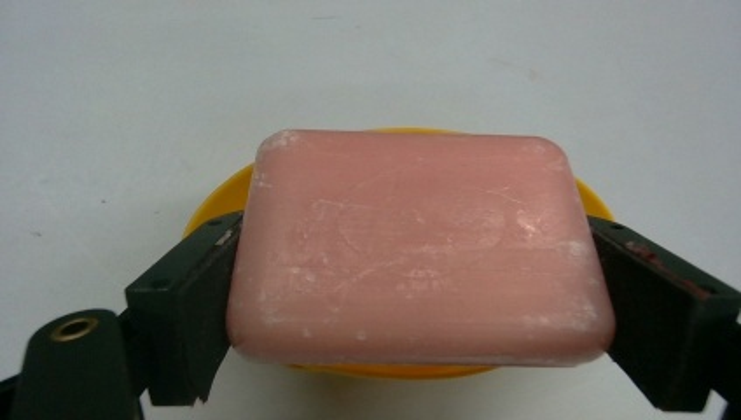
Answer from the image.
Q: What's the grasp width for the pink soap bar? Use inches.
A: I'd put it at 1.9 in.
Q: Camera distance of the pink soap bar? Use inches.
A: Roughly 2.9 in from the viewpoint.
Q: What's the end-to-end length of the pink soap bar? Use inches.
A: It measures roughly 2.8 in.
